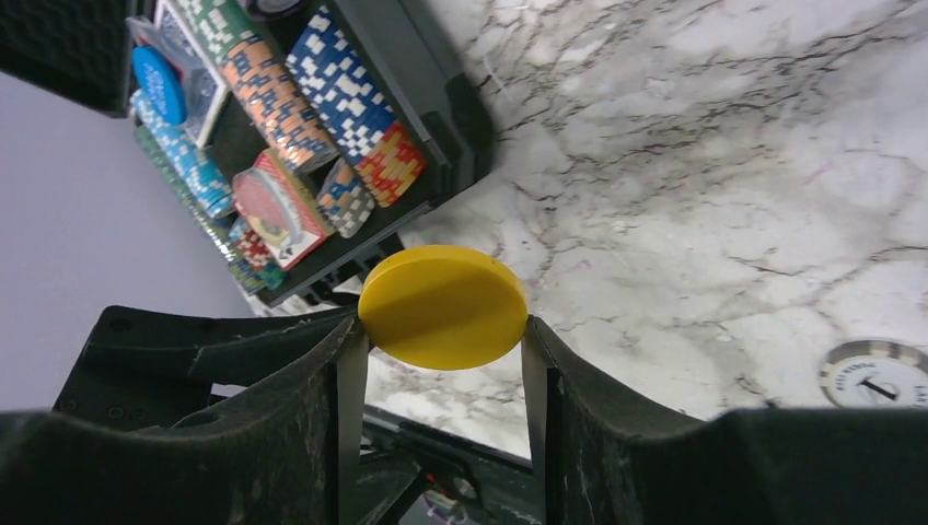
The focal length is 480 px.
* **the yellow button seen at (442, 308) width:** 2 inches.
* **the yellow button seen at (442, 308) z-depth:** 5 inches.
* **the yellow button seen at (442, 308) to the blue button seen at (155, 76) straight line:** 11 inches.
